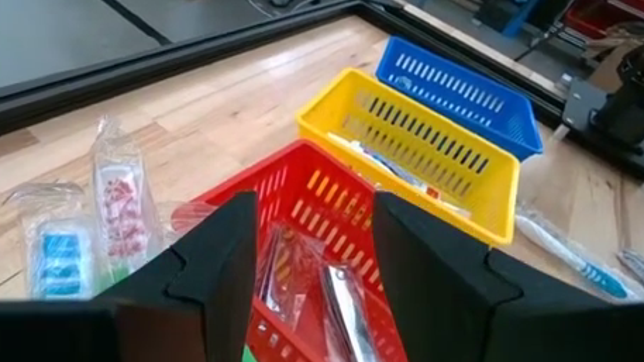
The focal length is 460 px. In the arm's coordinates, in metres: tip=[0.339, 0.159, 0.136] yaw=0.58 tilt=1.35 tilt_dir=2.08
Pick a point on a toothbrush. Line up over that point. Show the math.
Toothbrush: pixel (608, 285)
Spot straight below the gripper: below the picture
Offset right in the picture ≈ 0.297 m
Offset up in the picture ≈ 0.146 m
Picture right, in the arm's axes = (cos(yaw), sin(yaw)) = (cos(0.58), sin(0.58)) = (0.836, 0.548)
Picture up, in the arm's axes = (-sin(yaw), cos(yaw)) = (-0.548, 0.836)
Move = offset right × picture right + offset up × picture up = 0.297 × (0.836, 0.548) + 0.146 × (-0.548, 0.836) = (0.168, 0.285) m
New position = tip + move = (0.339, 0.159) + (0.168, 0.285) = (0.507, 0.444) m
Distance to move = √(0.168² + 0.285²) = 0.331 m
Lined up to begin with (within 0.02 m)? 0.331 ≥ 0.02, so no
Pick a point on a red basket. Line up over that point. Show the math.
Red basket: pixel (314, 195)
Spot straight below the gripper: below the picture
Offset right in the picture ≈ 0.048 m
Offset up in the picture ≈ 0.137 m
Picture right, in the arm's axes = (cos(yaw), sin(yaw)) = (cos(0.58), sin(0.58)) = (0.836, 0.548)
Picture up, in the arm's axes = (-sin(yaw), cos(yaw)) = (-0.548, 0.836)
Move = offset right × picture right + offset up × picture up = 0.048 × (0.836, 0.548) + 0.137 × (-0.548, 0.836) = (-0.035, 0.141) m
New position = tip + move = (0.339, 0.159) + (-0.035, 0.141) = (0.304, 0.300) m
Distance to move = √((-0.035)² + 0.141²) = 0.145 m
Lined up to begin with (within 0.02 m)? 0.145 ≥ 0.02, so no
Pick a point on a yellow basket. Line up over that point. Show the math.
Yellow basket: pixel (367, 113)
Spot straight below the gripper: below the picture
Offset right in the picture ≈ 0.101 m
Offset up in the picture ≈ 0.254 m
Picture right, in the arm's axes = (cos(yaw), sin(yaw)) = (cos(0.58), sin(0.58)) = (0.836, 0.548)
Picture up, in the arm's axes = (-sin(yaw), cos(yaw)) = (-0.548, 0.836)
Move = offset right × picture right + offset up × picture up = 0.101 × (0.836, 0.548) + 0.254 × (-0.548, 0.836) = (-0.055, 0.268) m
New position = tip + move = (0.339, 0.159) + (-0.055, 0.268) = (0.284, 0.427) m
Distance to move = √((-0.055)² + 0.268²) = 0.274 m
Lined up to begin with (within 0.02 m)? 0.274 ≥ 0.02, so no
